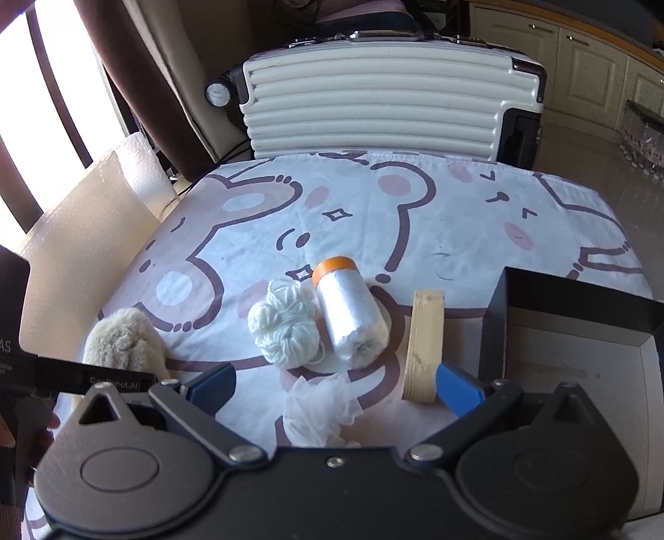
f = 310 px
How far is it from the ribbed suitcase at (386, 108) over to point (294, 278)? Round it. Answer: 31 cm.
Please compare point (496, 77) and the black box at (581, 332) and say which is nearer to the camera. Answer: The black box at (581, 332).
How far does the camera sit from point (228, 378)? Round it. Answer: 11 cm.
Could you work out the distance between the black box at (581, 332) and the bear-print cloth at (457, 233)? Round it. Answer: 17 cm.
